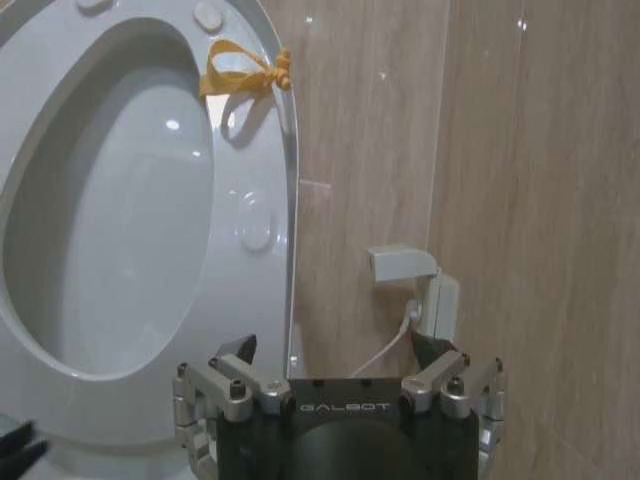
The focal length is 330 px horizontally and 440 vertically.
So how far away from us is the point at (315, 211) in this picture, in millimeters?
669mm

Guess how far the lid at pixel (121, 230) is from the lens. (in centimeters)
36.1cm

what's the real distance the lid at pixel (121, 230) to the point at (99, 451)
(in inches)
7.0in

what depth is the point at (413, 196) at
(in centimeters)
68.3cm

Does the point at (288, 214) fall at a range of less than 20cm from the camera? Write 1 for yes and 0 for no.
0

